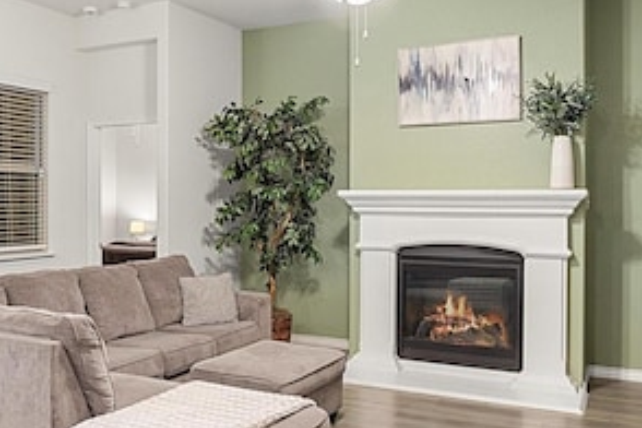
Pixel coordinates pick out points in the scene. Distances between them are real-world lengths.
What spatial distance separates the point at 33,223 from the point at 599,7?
466cm

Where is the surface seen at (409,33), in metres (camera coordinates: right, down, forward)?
(0.63, -1.31, 5.26)

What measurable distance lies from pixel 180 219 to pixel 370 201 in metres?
1.62

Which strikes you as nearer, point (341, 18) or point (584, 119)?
point (584, 119)

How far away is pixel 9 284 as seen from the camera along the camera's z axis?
3961 mm

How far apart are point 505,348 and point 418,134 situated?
1.60 m

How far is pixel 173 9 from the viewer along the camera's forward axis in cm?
571

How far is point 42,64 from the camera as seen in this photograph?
18.8ft

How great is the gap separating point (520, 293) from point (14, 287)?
3.21 meters

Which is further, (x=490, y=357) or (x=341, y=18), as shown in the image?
(x=341, y=18)

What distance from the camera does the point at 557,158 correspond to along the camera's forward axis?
4684 mm

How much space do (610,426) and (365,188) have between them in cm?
224

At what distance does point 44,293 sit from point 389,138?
2668 millimetres

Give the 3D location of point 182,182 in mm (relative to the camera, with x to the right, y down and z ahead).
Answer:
(-1152, -263, 5822)

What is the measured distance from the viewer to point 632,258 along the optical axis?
5.31 meters

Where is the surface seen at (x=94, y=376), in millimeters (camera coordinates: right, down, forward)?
(-854, 612, 2632)

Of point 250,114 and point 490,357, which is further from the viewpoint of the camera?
point 250,114

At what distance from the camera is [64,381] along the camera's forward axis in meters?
2.54

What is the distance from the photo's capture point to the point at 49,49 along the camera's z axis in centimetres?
580

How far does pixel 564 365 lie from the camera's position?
187 inches

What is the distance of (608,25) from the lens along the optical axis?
5308 millimetres
